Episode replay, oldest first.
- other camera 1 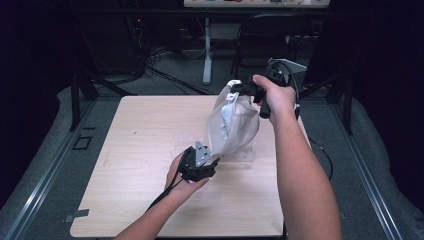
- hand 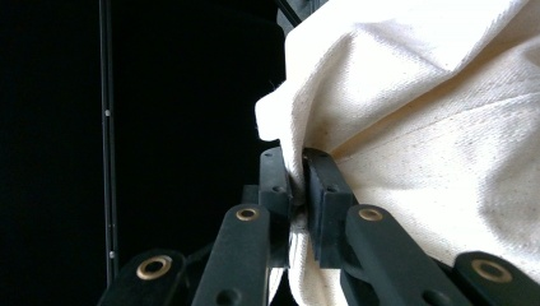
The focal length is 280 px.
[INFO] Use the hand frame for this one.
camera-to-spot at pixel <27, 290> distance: 88 centimeters
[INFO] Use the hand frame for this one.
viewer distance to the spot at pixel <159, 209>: 104 centimeters
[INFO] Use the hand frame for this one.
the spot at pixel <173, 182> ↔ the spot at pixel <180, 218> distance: 14 centimeters
